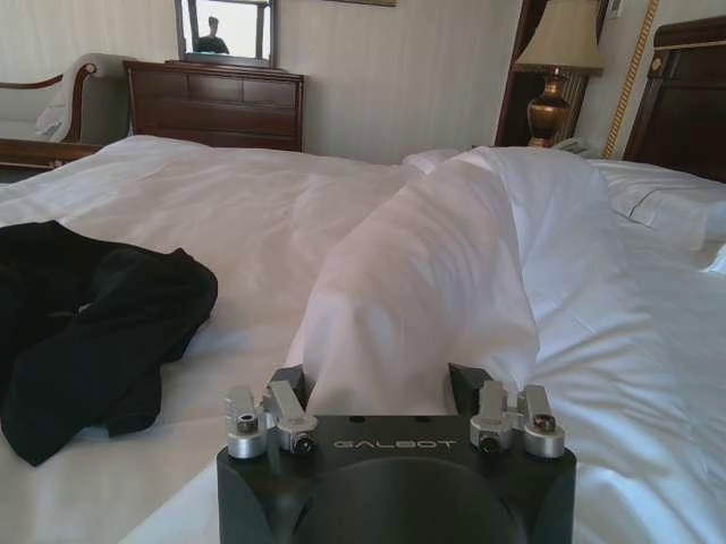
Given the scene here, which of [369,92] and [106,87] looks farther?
[369,92]

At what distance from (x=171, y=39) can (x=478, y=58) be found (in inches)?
89.38

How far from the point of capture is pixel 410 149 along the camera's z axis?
359.8 cm

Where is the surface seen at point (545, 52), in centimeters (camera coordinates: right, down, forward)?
(91.3, -108.5, 213.8)

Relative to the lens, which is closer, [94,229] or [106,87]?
[94,229]

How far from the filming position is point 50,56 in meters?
3.196

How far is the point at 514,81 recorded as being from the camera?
330.3 cm

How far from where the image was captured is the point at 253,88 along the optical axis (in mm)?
2934

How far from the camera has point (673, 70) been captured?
172.1cm

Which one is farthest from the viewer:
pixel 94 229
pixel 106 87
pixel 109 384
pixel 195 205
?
pixel 106 87

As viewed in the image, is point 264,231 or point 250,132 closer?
point 264,231

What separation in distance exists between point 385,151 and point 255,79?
116.7 centimetres

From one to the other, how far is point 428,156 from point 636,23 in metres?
1.307

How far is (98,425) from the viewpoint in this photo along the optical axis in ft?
1.217

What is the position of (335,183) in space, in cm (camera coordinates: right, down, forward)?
(-5.8, -24.5, 117.6)

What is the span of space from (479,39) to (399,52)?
1.980 ft

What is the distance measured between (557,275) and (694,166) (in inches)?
60.39

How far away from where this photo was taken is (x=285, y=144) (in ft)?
10.113

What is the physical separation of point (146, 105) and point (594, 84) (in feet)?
8.895

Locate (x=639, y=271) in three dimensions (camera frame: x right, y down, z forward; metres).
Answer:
(0.602, -0.009, 0.940)

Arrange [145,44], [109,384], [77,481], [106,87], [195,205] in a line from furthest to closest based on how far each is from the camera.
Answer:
1. [145,44]
2. [106,87]
3. [195,205]
4. [109,384]
5. [77,481]

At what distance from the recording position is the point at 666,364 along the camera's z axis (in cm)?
44.0

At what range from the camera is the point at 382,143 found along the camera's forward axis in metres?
3.583
